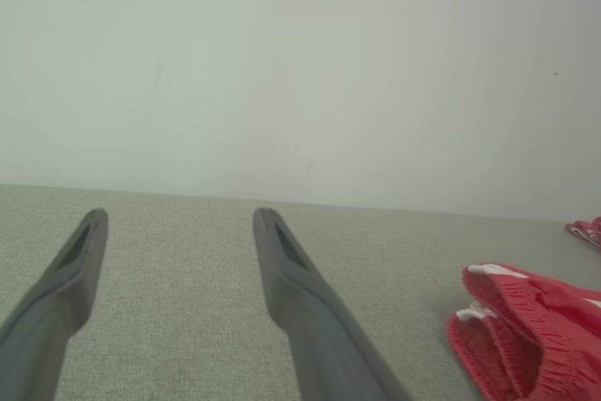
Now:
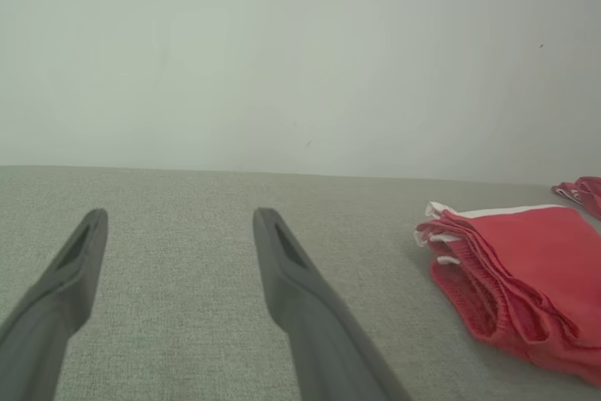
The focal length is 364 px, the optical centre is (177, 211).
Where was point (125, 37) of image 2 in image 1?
[116, 49]
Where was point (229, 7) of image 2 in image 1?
[226, 21]
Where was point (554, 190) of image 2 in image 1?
[568, 228]
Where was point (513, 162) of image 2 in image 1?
[519, 190]
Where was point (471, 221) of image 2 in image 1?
[488, 272]
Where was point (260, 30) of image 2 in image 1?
[259, 46]
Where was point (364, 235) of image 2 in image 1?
[366, 278]
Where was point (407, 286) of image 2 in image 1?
[416, 344]
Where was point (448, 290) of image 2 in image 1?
[461, 351]
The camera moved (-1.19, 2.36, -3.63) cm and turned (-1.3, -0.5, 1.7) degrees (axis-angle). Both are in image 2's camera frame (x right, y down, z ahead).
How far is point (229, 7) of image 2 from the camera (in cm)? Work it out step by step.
Match in image 1: (226, 21)
Lens distortion: small
With the camera's turn undone = (226, 21) rotated by (1.3, 0.5, -1.7) degrees = (224, 9)
Disparity in x = 224 - 229 = -5 px, too small to triangulate
Estimated depth ≈ 56.1 cm
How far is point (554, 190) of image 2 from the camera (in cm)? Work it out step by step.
Match in image 1: (568, 228)
Lens distortion: too large to triangulate
Estimated depth ≈ 52.3 cm
